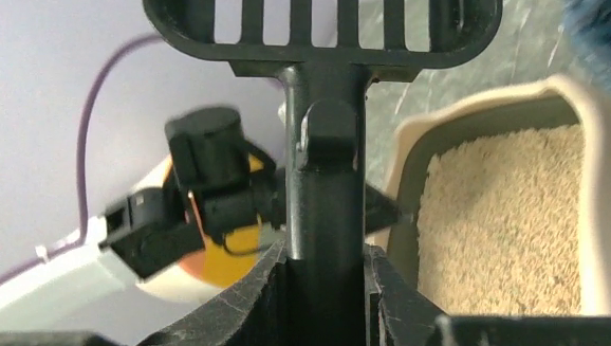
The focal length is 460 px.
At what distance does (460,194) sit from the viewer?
1.767 ft

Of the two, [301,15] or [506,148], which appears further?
[506,148]

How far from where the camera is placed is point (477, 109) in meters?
0.471

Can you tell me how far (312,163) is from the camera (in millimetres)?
121

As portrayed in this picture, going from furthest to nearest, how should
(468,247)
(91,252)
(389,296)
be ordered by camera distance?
(468,247)
(91,252)
(389,296)

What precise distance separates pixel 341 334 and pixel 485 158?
462 mm

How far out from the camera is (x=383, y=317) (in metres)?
0.085

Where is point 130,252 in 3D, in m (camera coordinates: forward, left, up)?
(0.430, 0.158, -0.073)

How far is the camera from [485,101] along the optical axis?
17.62 inches

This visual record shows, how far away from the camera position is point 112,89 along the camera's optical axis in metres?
0.781

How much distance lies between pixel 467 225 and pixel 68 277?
0.411m

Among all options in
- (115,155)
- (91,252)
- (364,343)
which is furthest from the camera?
(115,155)

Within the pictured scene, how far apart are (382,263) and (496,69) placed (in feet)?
1.768

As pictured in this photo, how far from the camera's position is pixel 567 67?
0.500m

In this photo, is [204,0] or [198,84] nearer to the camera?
[204,0]

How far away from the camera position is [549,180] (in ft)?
1.501

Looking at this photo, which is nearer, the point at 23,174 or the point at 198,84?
the point at 23,174

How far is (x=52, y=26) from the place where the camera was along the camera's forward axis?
726 millimetres

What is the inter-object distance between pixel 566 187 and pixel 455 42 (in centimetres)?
37.2

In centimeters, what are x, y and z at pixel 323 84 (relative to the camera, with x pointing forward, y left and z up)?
(12.6, -0.5, 2.4)

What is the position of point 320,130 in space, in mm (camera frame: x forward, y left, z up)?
(117, -4, 11)

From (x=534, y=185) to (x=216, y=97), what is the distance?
592 millimetres

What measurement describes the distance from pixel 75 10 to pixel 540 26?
0.667m
